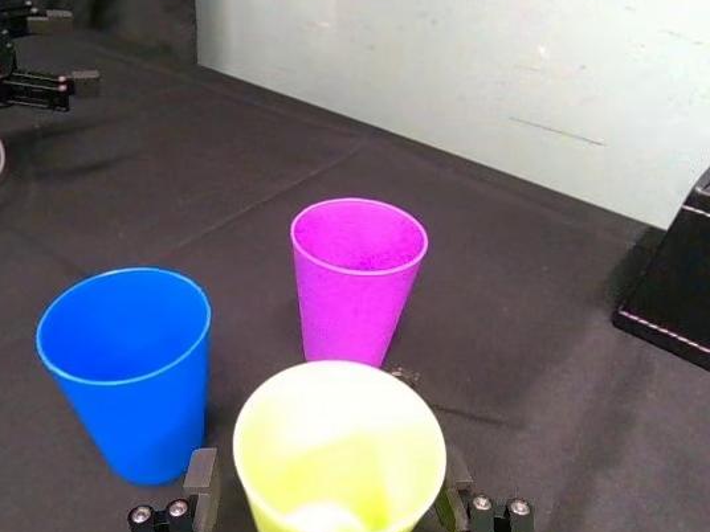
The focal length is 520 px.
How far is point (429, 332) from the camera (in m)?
0.313
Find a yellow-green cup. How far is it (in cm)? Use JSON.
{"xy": [339, 469], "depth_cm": 18.8}
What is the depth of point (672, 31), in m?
0.545
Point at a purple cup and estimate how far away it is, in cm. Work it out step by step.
Location: (355, 277)
Edge pixels: (296, 275), (412, 286)
Size in the image = sqrt((412 - 296)**2 + (286 - 275)**2) = 117 px
Physical size ~ 5.5 cm
Distance = focal length * physical size / size in the image = 520 * 5.5 / 117 = 24.4 cm
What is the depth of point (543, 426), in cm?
26.4
